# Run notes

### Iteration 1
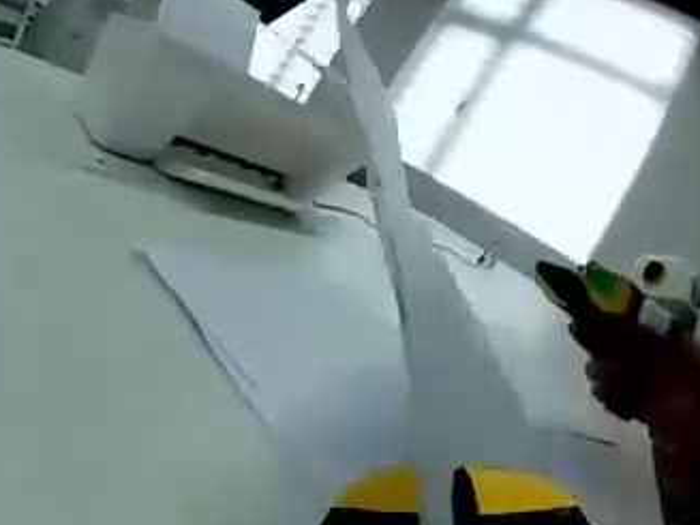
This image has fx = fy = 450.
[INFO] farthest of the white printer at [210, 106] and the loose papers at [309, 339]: the white printer
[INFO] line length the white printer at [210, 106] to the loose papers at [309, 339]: 32.8 cm
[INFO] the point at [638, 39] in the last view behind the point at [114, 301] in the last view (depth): 187.6 cm

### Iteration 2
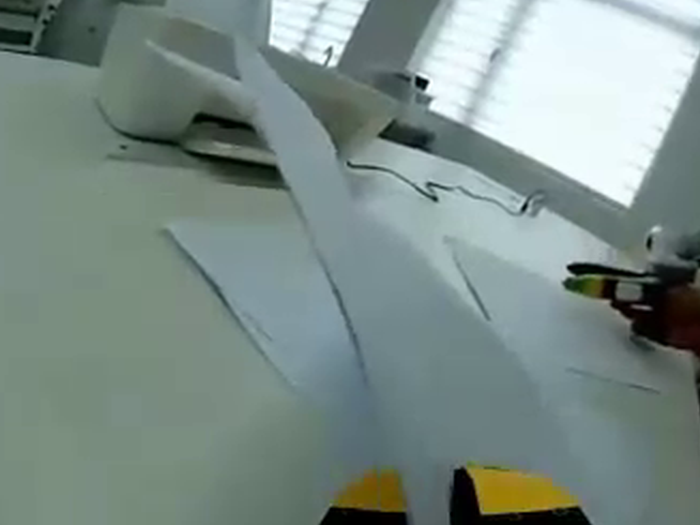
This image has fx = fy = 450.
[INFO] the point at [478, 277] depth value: 51.4 cm
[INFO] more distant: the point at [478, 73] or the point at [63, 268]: the point at [478, 73]
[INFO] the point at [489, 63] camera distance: 255.0 cm

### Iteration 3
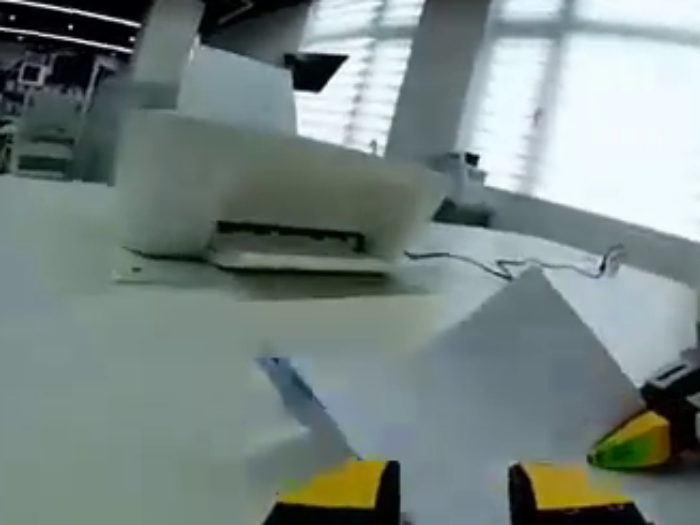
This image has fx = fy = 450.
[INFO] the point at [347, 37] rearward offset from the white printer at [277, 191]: 335.1 cm
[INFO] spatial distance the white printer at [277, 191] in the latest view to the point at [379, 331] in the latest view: 22.4 cm
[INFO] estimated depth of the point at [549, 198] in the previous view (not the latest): 238.0 cm
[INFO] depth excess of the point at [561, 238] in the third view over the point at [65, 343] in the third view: 215.8 cm
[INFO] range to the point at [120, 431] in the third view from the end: 15.6 cm
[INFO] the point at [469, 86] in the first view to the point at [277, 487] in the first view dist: 292.2 cm
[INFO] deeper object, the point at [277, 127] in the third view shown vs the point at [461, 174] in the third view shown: the point at [461, 174] in the third view shown
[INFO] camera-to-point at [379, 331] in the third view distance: 39.4 cm
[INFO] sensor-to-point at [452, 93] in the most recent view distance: 294.1 cm
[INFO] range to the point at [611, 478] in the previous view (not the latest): 22.3 cm
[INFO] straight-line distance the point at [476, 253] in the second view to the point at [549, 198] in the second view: 203.3 cm
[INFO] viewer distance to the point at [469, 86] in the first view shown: 270.2 cm
